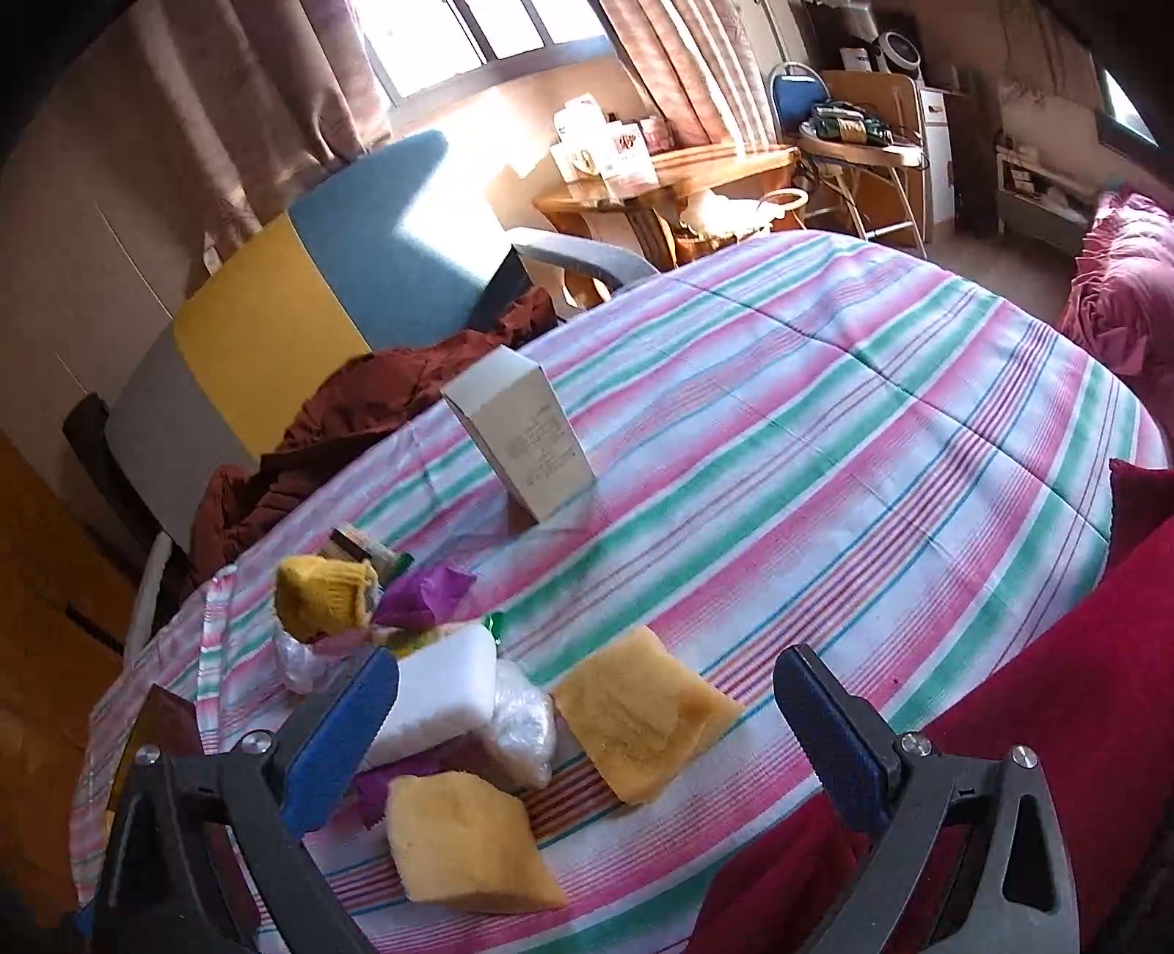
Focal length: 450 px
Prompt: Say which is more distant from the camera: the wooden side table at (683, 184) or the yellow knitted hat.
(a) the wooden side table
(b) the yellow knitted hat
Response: (a)

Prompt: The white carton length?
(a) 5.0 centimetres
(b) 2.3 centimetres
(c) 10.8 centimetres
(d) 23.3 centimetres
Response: (c)

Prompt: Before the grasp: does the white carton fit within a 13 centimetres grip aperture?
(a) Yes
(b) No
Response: (a)

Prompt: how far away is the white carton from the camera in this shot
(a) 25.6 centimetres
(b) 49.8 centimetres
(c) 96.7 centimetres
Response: (a)

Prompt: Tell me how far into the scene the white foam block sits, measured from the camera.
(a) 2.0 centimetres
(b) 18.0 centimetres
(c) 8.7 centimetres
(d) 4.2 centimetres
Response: (b)

